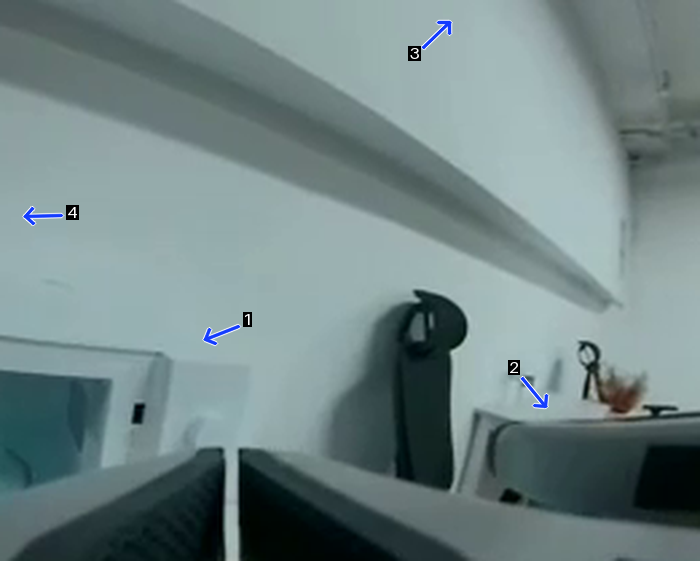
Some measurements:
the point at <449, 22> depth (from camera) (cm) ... 99.0
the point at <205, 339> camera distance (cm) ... 70.0
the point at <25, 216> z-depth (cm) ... 45.3
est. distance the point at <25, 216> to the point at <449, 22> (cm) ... 109.6
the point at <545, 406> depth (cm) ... 173.6
